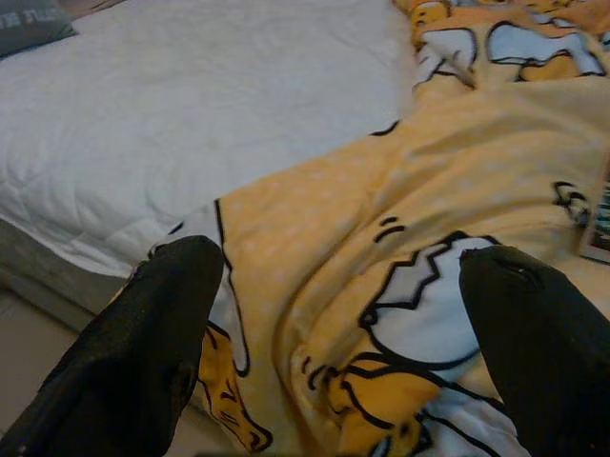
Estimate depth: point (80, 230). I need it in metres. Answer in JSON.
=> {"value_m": 0.495}
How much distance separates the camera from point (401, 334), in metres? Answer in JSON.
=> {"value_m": 0.284}
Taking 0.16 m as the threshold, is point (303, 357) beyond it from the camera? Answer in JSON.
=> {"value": true}
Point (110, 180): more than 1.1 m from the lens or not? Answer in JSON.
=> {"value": false}
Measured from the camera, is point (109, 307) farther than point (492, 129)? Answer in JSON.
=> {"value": false}
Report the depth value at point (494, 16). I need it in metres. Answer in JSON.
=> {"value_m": 0.501}
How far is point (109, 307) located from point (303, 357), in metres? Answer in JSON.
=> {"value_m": 0.279}
